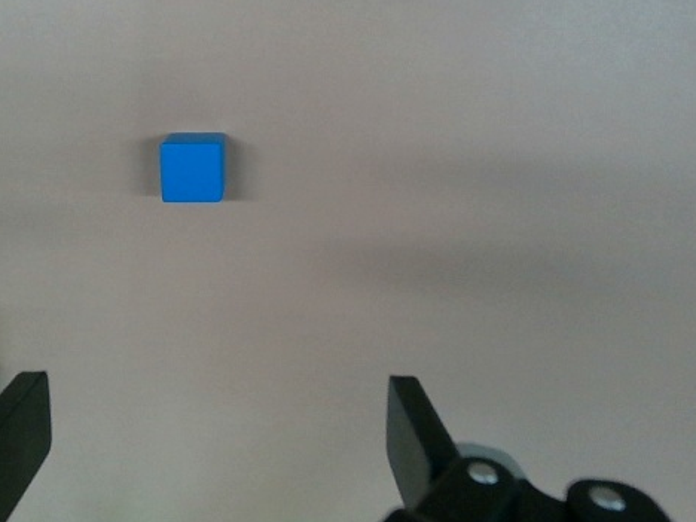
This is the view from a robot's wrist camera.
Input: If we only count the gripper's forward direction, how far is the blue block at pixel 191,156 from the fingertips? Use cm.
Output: 30 cm
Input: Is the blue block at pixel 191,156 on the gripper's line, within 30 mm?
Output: No
